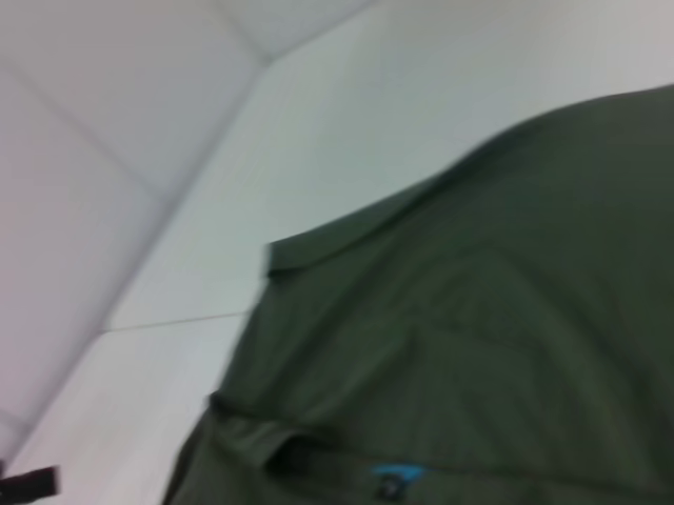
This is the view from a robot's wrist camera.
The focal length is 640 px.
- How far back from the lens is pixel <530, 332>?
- 396 mm
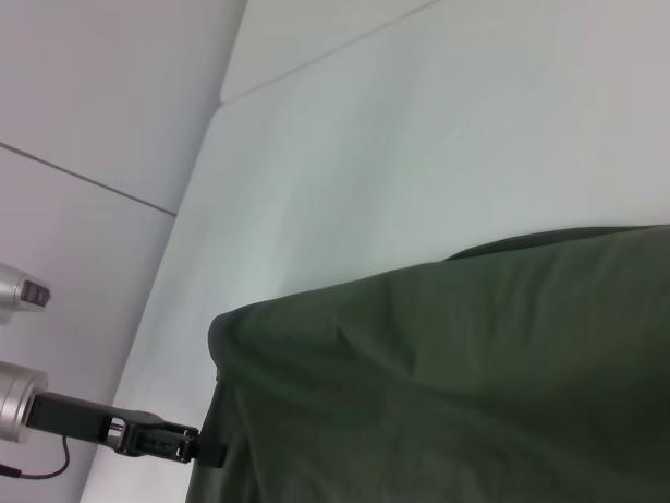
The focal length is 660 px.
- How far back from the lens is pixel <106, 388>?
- 855 mm
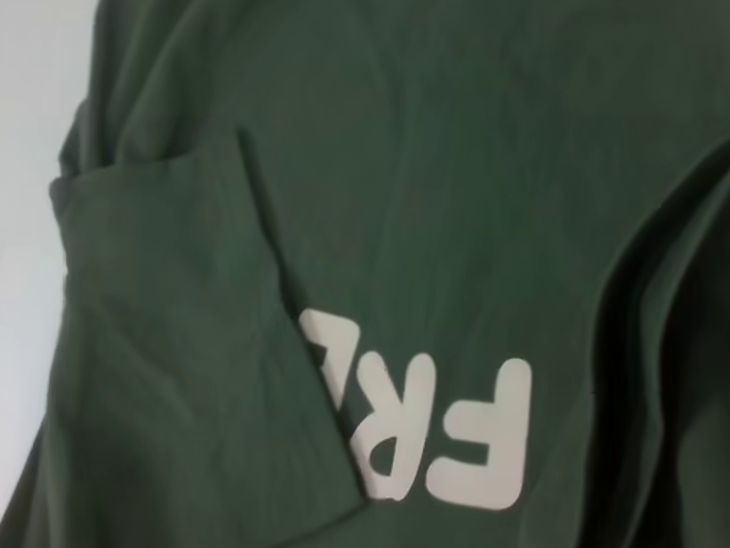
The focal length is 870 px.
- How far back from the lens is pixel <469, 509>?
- 271 mm
